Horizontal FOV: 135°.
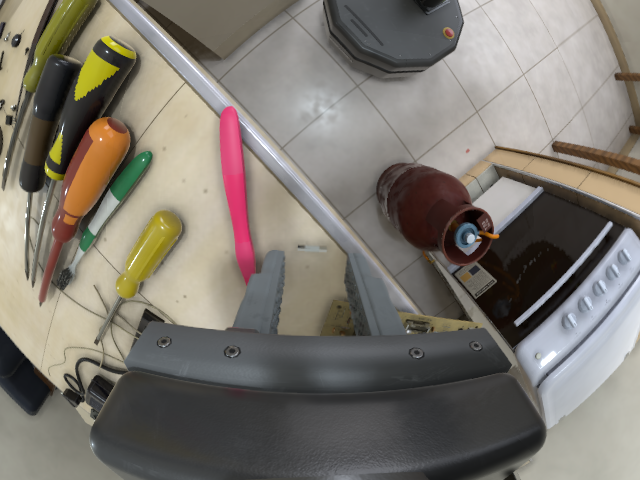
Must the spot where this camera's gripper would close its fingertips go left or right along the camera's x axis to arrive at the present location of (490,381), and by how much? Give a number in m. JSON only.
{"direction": "right", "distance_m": 0.048}

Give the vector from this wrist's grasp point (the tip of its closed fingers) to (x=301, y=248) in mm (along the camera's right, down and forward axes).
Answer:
(-10, -10, 23)

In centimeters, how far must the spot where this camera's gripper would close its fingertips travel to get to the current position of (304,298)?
5.4

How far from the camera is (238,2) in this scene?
0.605m

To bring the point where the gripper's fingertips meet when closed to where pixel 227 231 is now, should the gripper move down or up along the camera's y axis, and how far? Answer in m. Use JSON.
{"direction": "up", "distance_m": 0.022}

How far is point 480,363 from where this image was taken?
63mm

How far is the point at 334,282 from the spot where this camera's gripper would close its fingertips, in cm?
4.5

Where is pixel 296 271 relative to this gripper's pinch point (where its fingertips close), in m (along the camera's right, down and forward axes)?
(-0.014, 0.007, 0.035)

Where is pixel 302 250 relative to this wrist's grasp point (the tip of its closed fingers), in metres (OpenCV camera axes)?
(-0.009, -0.009, 0.023)

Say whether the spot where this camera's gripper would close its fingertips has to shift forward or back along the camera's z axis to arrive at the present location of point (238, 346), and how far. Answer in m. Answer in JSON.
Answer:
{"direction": "back", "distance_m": 0.095}

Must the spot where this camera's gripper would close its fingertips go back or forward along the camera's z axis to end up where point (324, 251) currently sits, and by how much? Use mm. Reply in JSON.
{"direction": "forward", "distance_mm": 24}

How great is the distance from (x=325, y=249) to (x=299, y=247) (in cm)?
1.8

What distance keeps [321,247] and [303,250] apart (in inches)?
0.49

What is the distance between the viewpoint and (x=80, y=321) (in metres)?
0.217

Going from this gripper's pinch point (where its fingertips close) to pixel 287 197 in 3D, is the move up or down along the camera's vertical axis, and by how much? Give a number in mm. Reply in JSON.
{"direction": "up", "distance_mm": 44}

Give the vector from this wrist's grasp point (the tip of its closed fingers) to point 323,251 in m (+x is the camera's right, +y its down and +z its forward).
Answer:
(0.005, -0.008, 0.024)

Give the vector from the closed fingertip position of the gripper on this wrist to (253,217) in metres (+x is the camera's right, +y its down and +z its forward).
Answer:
(-0.042, -0.031, 0.018)

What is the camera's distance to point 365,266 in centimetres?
14.4

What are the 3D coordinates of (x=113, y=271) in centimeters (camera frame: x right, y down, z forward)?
(-18.4, 2.8, 19.3)
